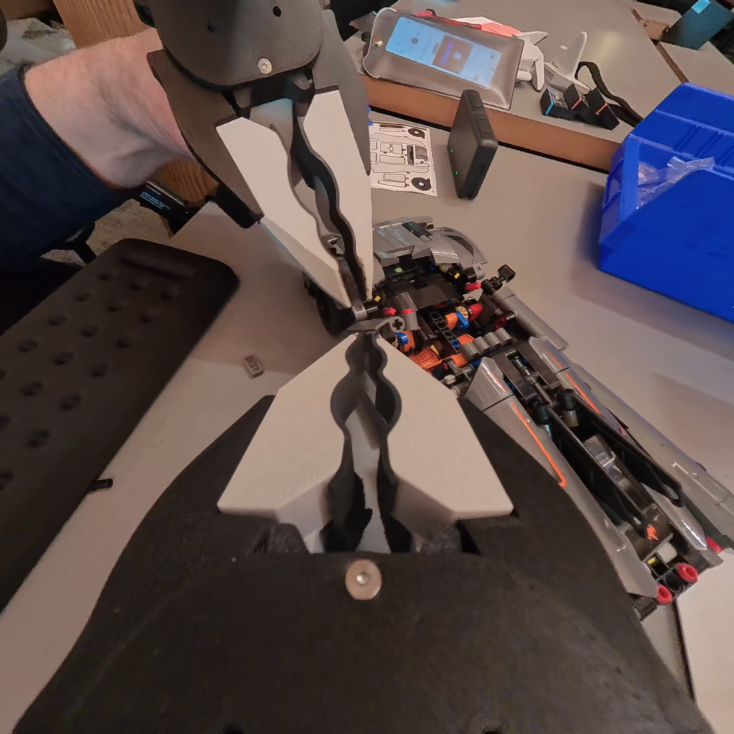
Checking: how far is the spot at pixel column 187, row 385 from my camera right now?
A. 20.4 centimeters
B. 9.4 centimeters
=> A
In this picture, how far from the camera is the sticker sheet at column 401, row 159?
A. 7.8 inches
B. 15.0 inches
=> B
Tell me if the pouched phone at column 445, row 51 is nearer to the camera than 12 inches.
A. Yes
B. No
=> B
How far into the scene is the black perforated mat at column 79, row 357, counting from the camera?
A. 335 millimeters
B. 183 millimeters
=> B
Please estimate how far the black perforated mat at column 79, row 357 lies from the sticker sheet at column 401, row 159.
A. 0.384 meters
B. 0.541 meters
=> A
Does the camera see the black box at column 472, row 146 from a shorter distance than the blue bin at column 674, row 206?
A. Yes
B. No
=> B
